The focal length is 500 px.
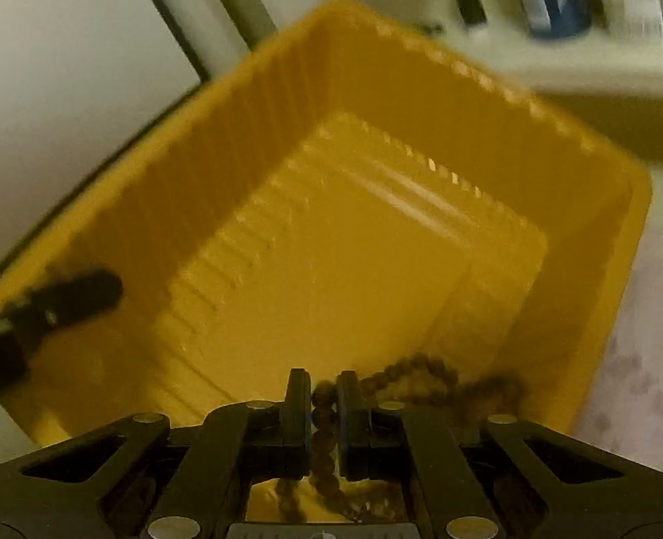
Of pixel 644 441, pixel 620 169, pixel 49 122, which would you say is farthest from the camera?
pixel 49 122

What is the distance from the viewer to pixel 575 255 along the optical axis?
23.6 centimetres

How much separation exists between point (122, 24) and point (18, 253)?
249 mm

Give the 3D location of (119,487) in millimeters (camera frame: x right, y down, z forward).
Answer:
(-31, 32, 64)

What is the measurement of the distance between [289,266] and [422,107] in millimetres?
116

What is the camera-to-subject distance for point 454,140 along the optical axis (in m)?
0.27

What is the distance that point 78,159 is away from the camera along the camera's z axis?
43.8 centimetres

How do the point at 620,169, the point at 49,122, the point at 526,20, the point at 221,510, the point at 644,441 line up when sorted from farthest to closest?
the point at 49,122 → the point at 526,20 → the point at 620,169 → the point at 644,441 → the point at 221,510

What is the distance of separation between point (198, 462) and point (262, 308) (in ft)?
0.57

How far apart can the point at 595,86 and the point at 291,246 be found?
17.8cm

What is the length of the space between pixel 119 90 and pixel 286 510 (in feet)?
1.39

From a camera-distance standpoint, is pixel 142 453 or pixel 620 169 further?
pixel 620 169

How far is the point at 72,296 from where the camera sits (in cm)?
18.0

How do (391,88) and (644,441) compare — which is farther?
(391,88)

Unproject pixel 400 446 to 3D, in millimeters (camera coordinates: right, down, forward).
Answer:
(12, 31, 85)

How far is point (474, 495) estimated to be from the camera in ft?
0.21

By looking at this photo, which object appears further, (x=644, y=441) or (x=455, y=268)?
(x=455, y=268)

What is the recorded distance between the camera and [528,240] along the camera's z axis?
0.27m

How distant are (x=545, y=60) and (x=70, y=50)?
413 mm

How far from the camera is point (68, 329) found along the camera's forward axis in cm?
19.7

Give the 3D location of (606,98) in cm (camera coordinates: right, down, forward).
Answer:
(19.2, -11.7, 30.0)

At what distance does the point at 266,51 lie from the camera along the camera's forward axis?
236 millimetres

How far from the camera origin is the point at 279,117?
259 millimetres
